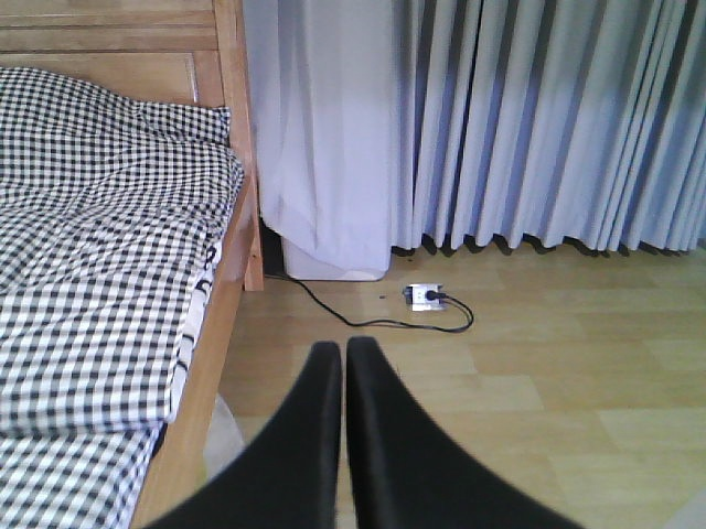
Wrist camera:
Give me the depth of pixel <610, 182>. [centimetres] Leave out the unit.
180.4

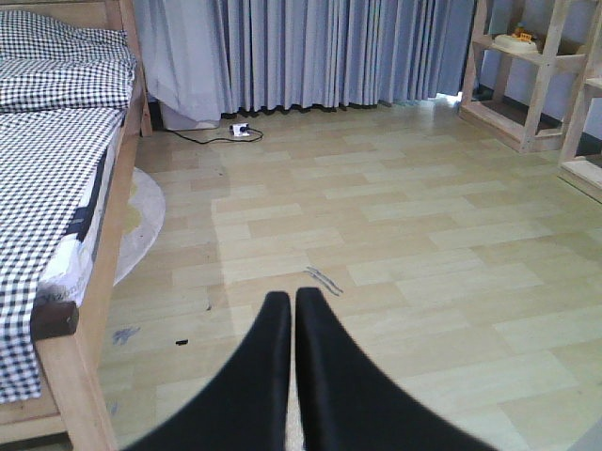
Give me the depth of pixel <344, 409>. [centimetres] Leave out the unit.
6.8

